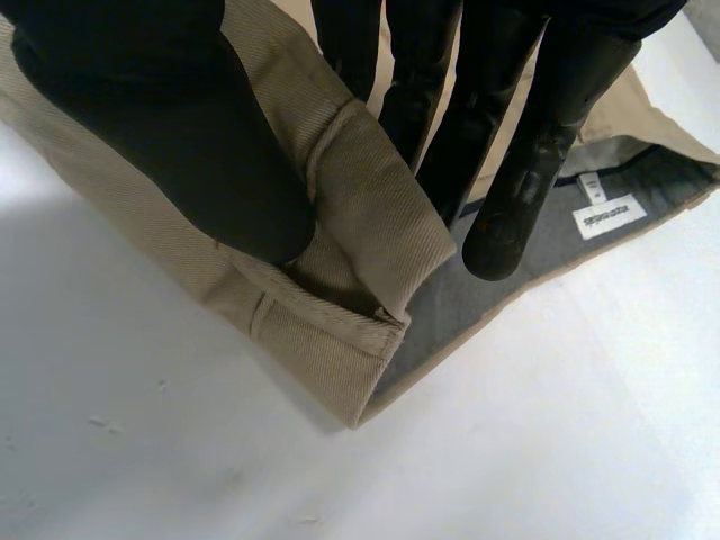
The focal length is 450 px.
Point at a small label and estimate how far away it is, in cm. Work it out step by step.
Position in the image: (596, 219)
Opposite edges: (606, 203), (615, 228)
Span in pixels = √((615 − 606)² + (228 − 203)²) = 27 px
Physical span ≈ 1.6 cm
Depth = focal length × physical span ÷ span in pixels = 450 × 1.6 ÷ 27 = 26.7 cm
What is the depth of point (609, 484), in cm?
19.0
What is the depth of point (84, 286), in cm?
11.9
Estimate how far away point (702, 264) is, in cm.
31.2
